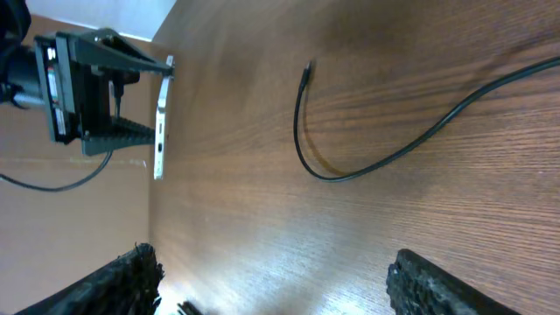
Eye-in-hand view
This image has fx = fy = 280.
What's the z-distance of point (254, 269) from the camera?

around 0.403 metres

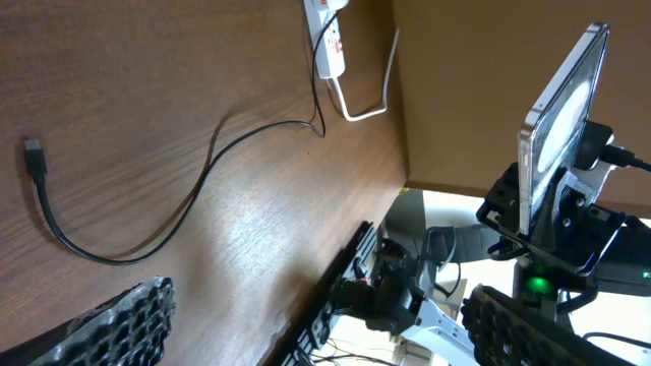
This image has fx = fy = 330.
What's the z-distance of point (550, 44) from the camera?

around 0.695 metres

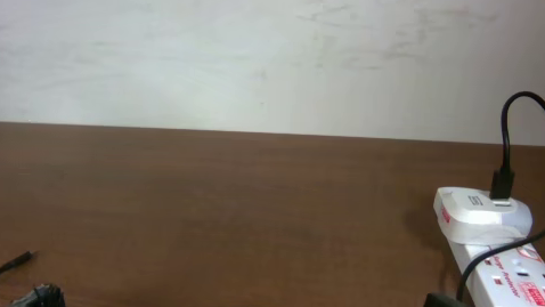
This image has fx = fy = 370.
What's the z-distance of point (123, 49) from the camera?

around 0.592 metres

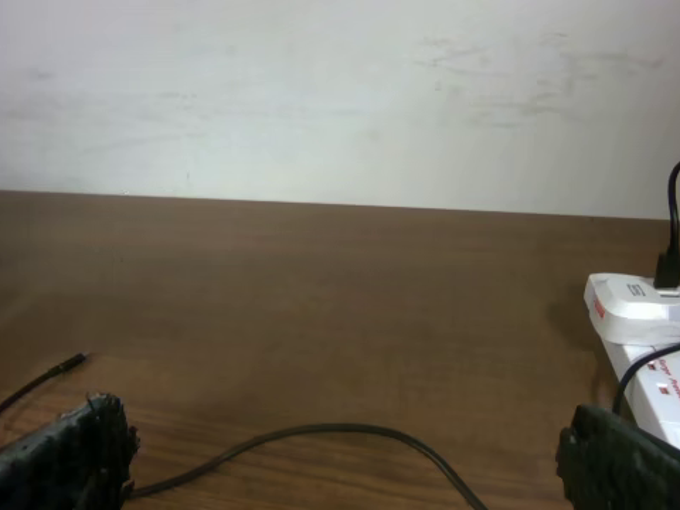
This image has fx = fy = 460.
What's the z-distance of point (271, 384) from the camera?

around 0.343 metres

